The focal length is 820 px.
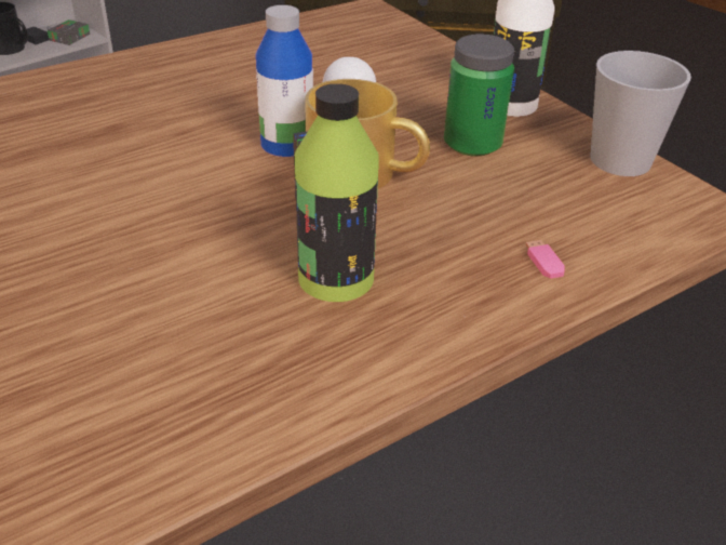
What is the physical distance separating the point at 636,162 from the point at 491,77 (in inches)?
6.48

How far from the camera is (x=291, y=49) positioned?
749mm

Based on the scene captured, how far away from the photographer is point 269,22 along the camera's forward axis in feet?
2.43

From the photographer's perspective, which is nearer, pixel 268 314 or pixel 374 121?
pixel 268 314

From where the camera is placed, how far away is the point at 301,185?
58.8cm

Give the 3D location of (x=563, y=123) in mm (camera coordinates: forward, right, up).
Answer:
(878, 215, 159)

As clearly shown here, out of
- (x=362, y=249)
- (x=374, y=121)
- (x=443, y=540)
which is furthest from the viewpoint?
(x=443, y=540)

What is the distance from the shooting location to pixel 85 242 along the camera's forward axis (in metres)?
0.69

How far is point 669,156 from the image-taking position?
2.22 metres

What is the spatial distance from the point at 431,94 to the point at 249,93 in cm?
20.3

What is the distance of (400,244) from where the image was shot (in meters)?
0.70

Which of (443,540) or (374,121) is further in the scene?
(443,540)

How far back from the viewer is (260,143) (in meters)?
0.82

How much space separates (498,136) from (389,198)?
13.8 centimetres

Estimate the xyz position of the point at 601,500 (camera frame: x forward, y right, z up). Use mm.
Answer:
(1338, 389, -372)

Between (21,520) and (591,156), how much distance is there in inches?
23.69

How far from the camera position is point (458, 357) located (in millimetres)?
595

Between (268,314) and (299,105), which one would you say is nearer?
(268,314)

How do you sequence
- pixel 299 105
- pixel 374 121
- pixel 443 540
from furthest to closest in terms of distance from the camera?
pixel 443 540, pixel 299 105, pixel 374 121

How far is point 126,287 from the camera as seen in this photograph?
0.65m

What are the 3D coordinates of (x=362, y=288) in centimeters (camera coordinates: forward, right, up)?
(64.3, 0.0, -1.2)

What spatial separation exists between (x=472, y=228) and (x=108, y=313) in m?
0.31

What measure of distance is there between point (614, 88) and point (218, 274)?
1.284ft
